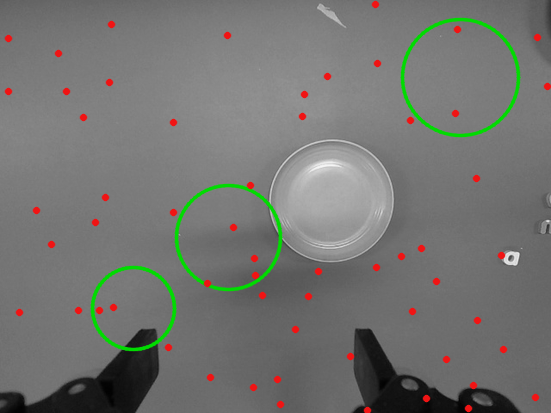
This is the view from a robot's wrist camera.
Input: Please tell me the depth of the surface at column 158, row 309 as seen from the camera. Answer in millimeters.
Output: 591 mm.
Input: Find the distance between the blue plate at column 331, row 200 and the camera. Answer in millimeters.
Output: 549 mm.
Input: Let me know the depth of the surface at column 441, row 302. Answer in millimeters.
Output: 578 mm.
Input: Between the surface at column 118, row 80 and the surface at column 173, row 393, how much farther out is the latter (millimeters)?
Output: 84 mm.
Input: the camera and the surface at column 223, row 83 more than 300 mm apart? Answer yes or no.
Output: Yes.
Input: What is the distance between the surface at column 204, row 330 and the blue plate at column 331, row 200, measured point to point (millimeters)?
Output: 322 mm.
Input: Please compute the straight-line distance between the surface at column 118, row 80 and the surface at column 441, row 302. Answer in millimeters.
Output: 656 mm.
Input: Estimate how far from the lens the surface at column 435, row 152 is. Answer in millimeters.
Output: 539 mm.
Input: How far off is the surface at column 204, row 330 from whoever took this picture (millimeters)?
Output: 595 mm.
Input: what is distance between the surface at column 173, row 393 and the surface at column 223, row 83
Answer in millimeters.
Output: 560 mm.
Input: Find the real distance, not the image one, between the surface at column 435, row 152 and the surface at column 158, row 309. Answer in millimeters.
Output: 542 mm.
